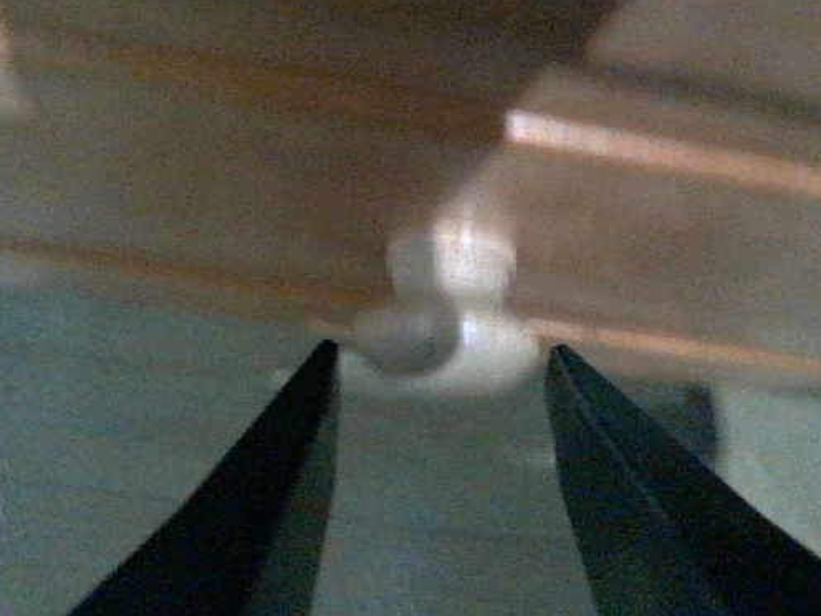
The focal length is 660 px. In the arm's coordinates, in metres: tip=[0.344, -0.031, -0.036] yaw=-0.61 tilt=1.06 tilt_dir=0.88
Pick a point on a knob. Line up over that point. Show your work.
Knob: at (449, 320)
Spot straight below the gripper: (441, 368)
Error right in the image ≈ -0.002 m
Error up in the image ≈ 0.002 m
Image right, in the arm's axes = (cos(yaw), sin(yaw)) = (cos(-0.61), sin(-0.61)) = (0.820, -0.573)
Image up, in the arm's axes = (-sin(yaw), cos(yaw)) = (0.573, 0.820)
Move = error right × image right + error up × image up = -0.002 × (0.820, -0.573) + 0.002 × (0.573, 0.820) = (0.000, 0.003) m
Target = tip + move = (0.344, -0.031) + (0.000, 0.003) = (0.344, -0.028) m
Length of the move = √(0.000² + 0.003²) = 0.003 m
Lined up already (within 0.02 m)? 0.003 < 0.02, so yes
